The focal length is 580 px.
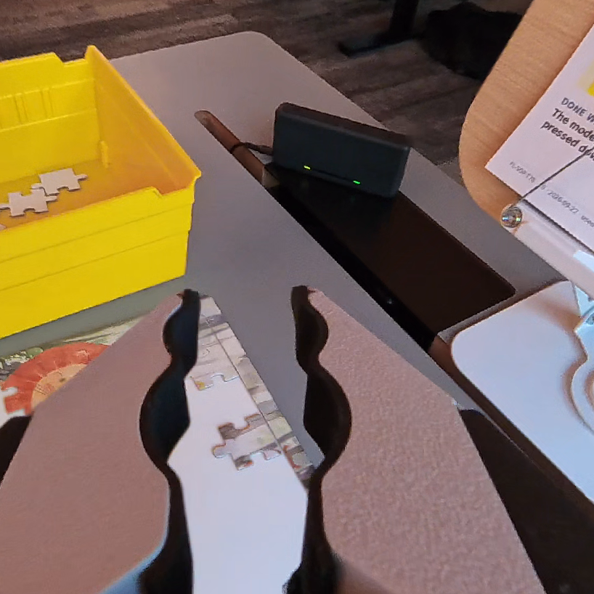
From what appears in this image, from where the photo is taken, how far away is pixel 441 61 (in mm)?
2471

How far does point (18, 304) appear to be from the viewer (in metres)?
0.40

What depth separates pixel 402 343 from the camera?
45.5cm

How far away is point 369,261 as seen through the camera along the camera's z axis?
20.35 inches

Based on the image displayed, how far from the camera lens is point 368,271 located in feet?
1.68

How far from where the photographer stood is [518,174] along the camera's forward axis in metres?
0.35

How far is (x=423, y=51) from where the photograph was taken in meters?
2.52

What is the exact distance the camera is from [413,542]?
0.236ft

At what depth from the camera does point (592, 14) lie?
12.95 inches
